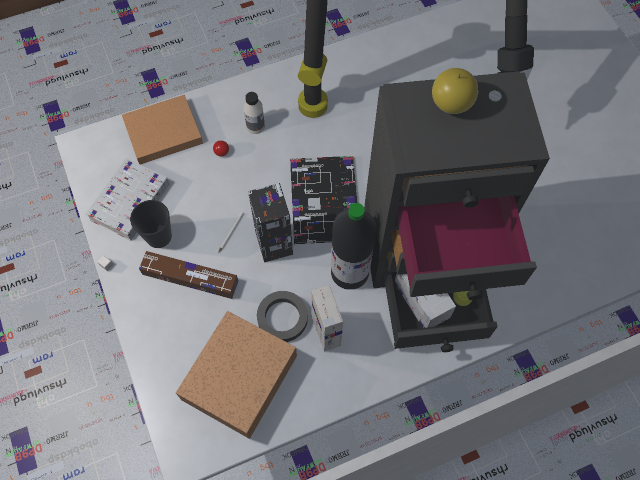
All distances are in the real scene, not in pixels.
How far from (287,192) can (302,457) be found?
882 mm

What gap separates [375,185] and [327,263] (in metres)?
0.303

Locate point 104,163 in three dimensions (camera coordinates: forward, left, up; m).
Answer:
(1.769, 0.530, 0.188)

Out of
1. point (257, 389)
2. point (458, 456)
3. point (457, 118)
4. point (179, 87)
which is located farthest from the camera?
point (179, 87)

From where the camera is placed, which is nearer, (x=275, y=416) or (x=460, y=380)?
(x=275, y=416)

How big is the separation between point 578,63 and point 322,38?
2.458 feet

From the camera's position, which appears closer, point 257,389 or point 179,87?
point 257,389

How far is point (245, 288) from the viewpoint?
1.633 metres

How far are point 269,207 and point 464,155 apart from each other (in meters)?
0.468

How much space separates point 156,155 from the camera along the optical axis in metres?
1.760

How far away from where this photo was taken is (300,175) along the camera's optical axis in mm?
1746

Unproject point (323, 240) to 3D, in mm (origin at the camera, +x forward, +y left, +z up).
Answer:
(1673, -8, -1)

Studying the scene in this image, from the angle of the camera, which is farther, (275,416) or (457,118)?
(275,416)

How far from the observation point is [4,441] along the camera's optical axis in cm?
218.3

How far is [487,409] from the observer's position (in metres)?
1.337

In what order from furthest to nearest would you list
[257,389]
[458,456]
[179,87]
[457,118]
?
1. [179,87]
2. [458,456]
3. [257,389]
4. [457,118]

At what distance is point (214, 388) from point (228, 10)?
6.197ft

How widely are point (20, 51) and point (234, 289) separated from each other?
1.753 metres

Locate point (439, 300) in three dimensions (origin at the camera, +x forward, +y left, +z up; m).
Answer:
(1.519, -0.252, -0.128)

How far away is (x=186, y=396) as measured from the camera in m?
1.459

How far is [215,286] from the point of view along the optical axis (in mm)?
1593

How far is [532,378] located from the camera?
2.269 metres

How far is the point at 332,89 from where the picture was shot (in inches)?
73.40
